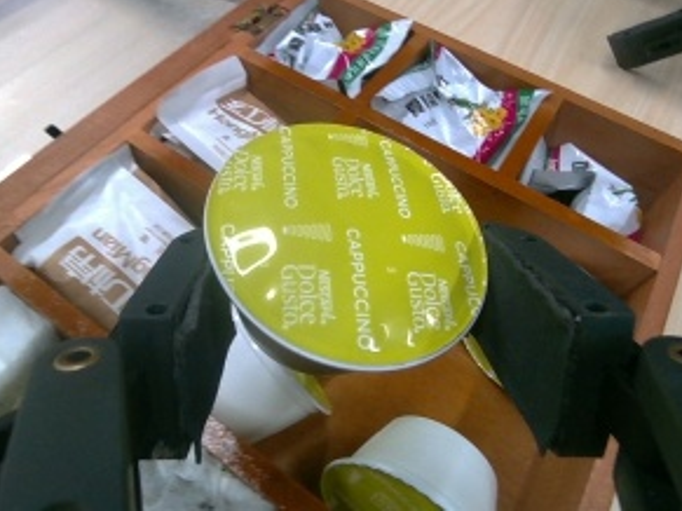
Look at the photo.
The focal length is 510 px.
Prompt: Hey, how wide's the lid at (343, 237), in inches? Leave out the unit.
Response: 2

